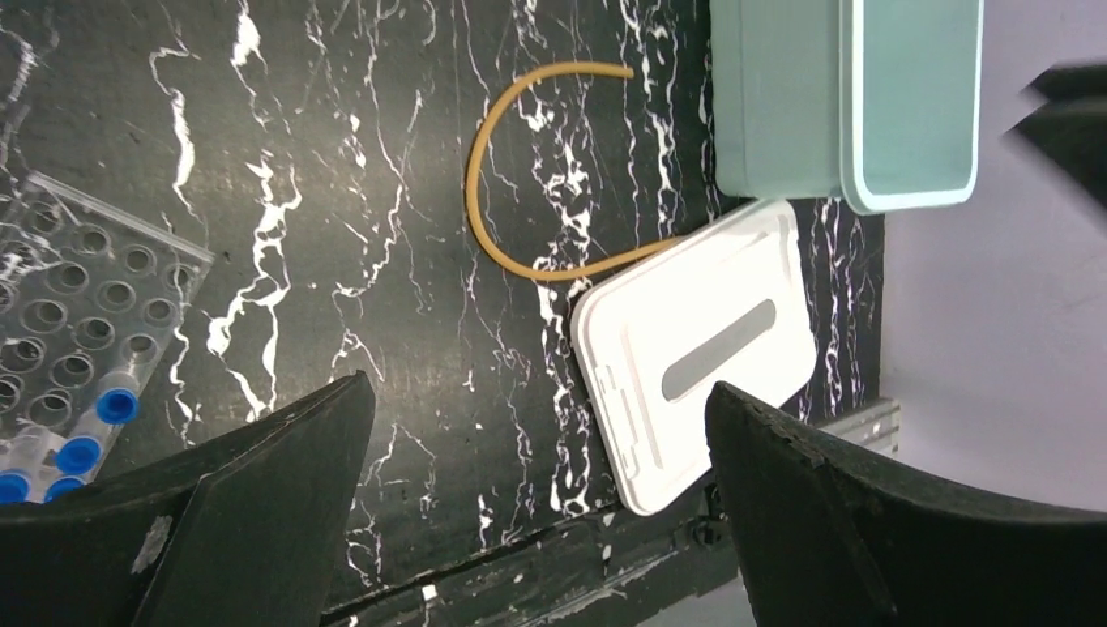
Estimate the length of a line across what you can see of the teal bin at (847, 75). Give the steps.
Actual span: about 23.6 cm
Edges: (714, 107), (979, 107)
Span in pixels = 979 - 714 = 265 px
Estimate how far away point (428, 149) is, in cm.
36.8
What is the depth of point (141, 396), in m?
0.293
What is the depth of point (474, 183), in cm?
38.6
